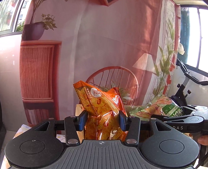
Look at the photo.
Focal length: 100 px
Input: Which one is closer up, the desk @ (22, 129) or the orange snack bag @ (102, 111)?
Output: the orange snack bag
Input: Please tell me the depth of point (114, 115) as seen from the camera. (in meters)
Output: ~0.132 m
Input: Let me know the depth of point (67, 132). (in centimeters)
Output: ~6.9 cm
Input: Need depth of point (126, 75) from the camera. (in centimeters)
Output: ~59.7 cm
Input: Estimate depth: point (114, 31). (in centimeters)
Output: ~46.9 cm
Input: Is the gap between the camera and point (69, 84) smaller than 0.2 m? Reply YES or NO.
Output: NO
